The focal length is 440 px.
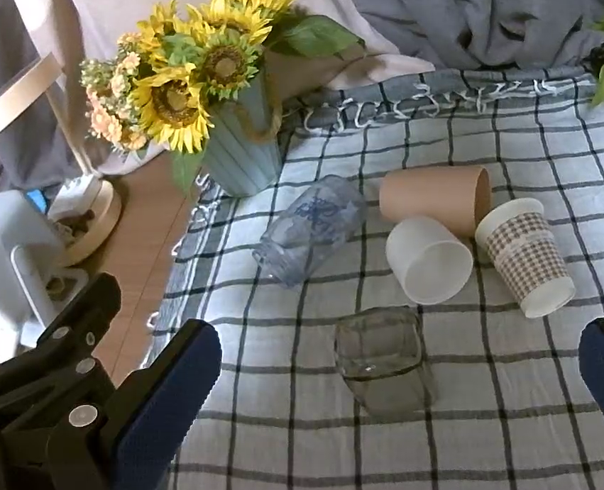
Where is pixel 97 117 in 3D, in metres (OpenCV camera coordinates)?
(-0.232, -0.130, 0.431)

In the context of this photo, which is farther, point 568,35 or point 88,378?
point 568,35

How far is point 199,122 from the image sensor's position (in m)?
0.419

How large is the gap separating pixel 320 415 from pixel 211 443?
11.0cm

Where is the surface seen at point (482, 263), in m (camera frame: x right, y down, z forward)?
(0.175, 0.020, 0.403)

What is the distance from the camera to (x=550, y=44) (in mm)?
467

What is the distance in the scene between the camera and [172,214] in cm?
64.2

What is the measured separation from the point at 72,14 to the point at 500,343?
2.602 ft

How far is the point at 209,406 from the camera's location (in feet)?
1.332

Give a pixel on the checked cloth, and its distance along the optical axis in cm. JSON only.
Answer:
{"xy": [535, 420], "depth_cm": 29.1}

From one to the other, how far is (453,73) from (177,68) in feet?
1.296

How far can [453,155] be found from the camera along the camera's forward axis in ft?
1.703

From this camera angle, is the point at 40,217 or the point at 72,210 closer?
the point at 40,217

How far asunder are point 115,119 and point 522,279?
0.418 meters

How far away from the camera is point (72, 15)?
60.6 cm

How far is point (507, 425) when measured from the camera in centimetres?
29.8

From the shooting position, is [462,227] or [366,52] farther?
[366,52]

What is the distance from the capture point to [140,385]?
3.47 inches
